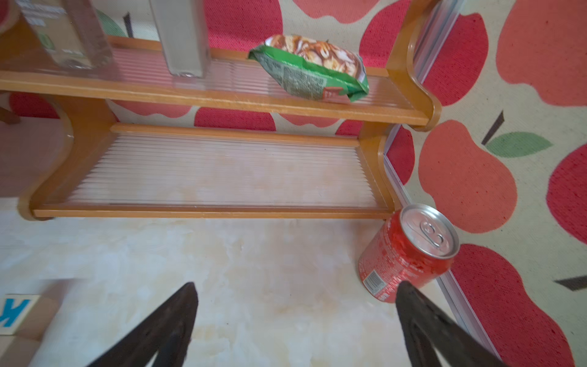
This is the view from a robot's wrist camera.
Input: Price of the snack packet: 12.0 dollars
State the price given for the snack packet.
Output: 12.0 dollars
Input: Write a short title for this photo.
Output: Shelf and Red Can by Patterned Wall
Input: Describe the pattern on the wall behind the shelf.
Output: The wall has large red and coral apple-like fruits with stems and green leaves on a pale background.
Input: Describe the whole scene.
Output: A two-tier shelf with wooden edges stands on a pale, marbled surface against fruit-patterned wallpaper. The upper tier holds a green packet and a couple of box-like items, while the lower tier is empty. A red can stands to the right, and dark gripper fingers show at the bottom of the view.
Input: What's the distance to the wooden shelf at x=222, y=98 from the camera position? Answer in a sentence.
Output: I'd estimate 8.6 inches.
